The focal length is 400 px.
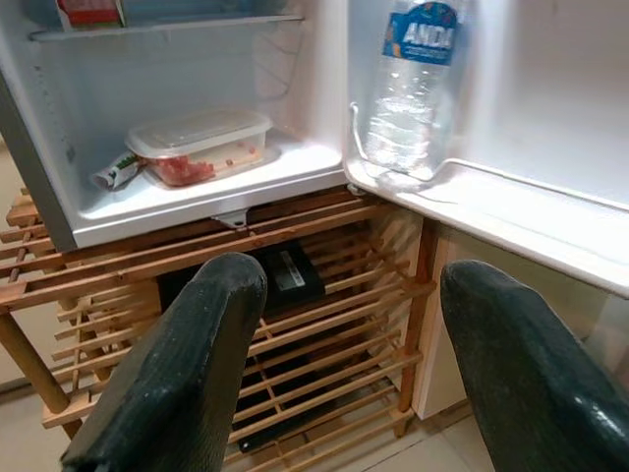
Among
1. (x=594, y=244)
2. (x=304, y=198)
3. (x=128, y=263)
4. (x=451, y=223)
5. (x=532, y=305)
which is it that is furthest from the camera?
(x=304, y=198)

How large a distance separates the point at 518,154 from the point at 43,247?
560mm

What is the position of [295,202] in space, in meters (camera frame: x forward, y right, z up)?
(0.586, -0.033, 0.048)

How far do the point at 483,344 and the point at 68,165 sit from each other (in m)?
0.53

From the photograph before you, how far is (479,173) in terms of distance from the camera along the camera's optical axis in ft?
1.33

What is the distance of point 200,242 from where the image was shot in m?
0.50

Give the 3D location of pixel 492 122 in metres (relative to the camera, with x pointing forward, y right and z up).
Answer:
(0.378, 0.166, 0.107)

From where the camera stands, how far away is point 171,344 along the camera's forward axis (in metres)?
0.06

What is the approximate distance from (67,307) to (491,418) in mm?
795

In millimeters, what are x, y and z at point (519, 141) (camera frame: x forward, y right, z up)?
(365, 185, 86)

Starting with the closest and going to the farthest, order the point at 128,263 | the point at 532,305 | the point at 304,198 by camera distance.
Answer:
the point at 532,305 < the point at 128,263 < the point at 304,198

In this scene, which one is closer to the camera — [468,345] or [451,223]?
[468,345]

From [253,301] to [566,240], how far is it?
0.31 metres

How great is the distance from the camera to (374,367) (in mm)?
879

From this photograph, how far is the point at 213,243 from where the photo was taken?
508mm

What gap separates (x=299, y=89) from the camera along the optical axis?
64.9cm

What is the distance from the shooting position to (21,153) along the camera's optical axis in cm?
40.9

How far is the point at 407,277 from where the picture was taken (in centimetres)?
73.9

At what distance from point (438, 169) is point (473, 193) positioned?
0.04m

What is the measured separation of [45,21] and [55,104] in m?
0.10

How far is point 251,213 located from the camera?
55.3 centimetres

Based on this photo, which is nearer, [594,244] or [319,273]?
[594,244]

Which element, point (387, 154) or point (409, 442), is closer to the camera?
point (387, 154)
